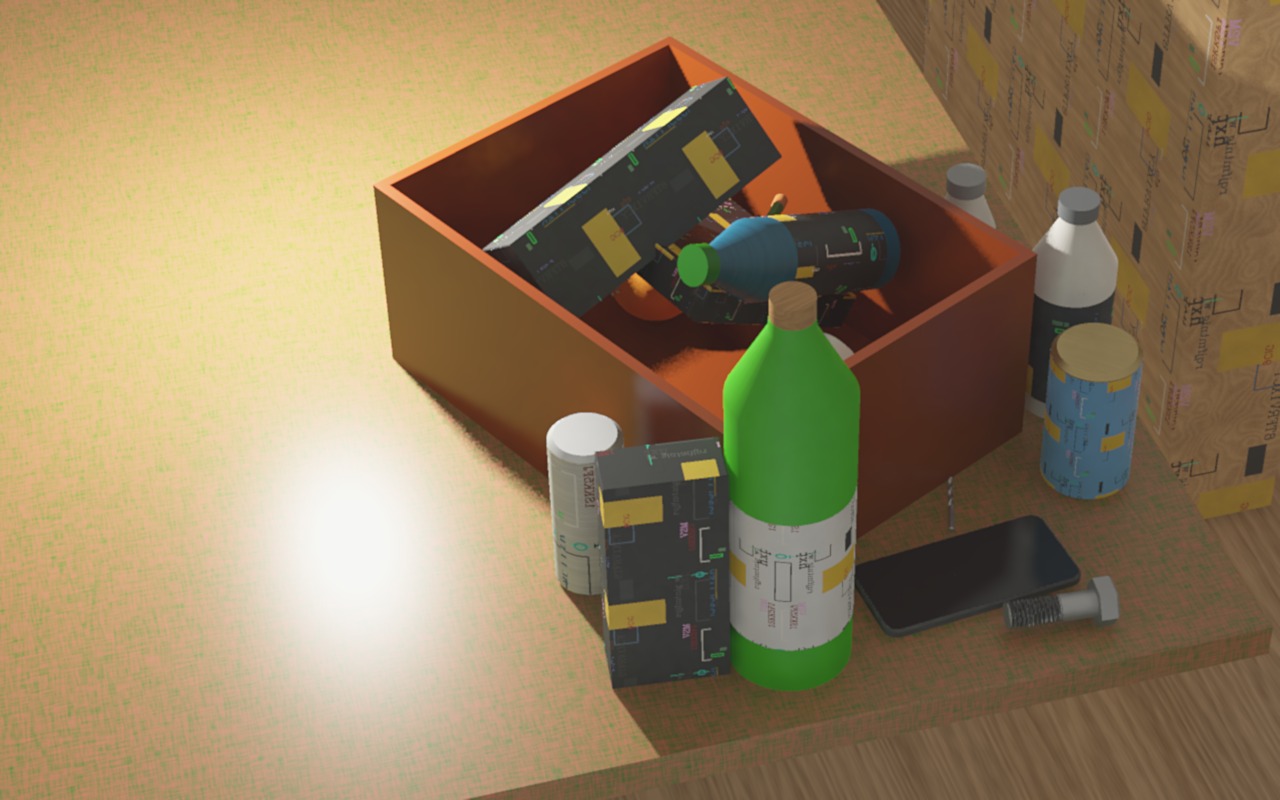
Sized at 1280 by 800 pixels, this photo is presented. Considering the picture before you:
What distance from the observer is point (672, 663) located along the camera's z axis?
1.853 meters

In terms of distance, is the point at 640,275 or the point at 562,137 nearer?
the point at 640,275

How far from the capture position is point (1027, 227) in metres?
3.538

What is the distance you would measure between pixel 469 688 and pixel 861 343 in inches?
18.47

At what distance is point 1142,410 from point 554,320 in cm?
150.1

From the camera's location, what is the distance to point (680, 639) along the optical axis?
72.42 inches

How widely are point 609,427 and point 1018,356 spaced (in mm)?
333

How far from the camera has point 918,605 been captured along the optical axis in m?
1.905

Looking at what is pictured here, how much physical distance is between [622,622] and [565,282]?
0.281m

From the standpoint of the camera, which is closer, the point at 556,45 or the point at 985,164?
the point at 556,45

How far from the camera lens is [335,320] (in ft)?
7.165

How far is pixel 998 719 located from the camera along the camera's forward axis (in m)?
3.050

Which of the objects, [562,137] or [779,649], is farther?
[562,137]

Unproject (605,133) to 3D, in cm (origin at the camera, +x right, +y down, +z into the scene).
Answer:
(-2.8, -21.5, 217.2)

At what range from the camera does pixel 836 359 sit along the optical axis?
1717 millimetres

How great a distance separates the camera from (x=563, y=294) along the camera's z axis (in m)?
1.966

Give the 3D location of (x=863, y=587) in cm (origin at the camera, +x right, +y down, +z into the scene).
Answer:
(15.9, 13.4, 192.0)

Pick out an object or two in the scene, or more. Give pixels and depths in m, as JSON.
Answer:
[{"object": "bottle", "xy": [796, 254], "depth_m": 1.944}]
